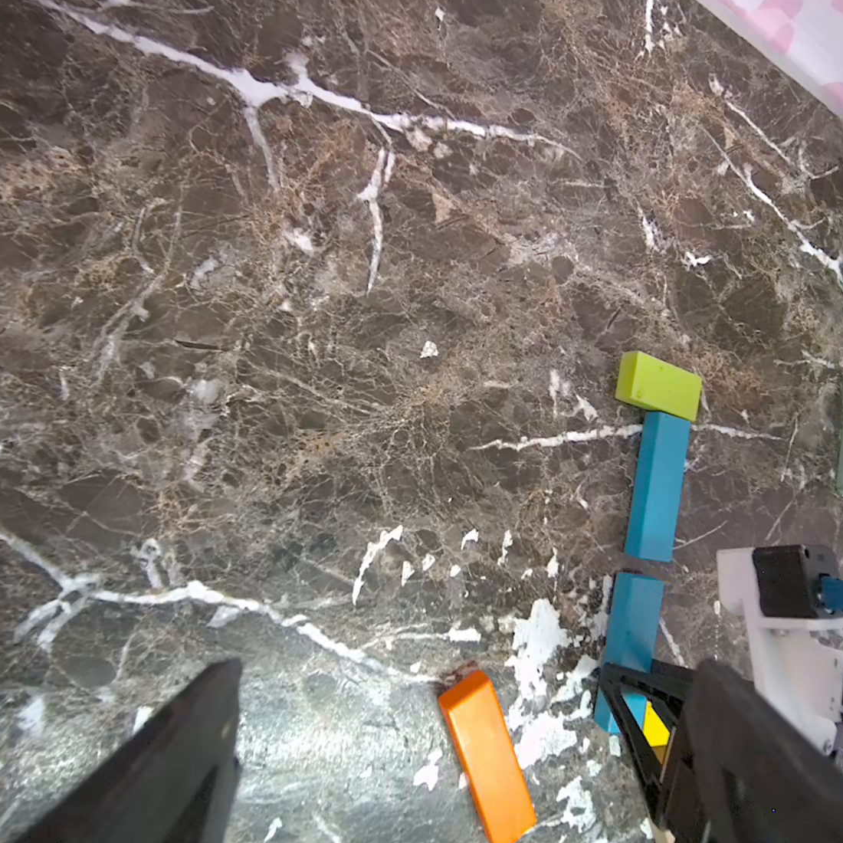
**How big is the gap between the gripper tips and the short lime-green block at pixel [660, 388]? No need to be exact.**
~28 centimeters

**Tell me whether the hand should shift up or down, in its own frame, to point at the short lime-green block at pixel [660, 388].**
down

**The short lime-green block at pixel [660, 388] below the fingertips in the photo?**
no

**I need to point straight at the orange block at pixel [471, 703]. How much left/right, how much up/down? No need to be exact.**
right 0 centimeters, down 18 centimeters

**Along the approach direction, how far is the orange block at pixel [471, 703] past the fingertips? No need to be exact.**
~12 centimeters

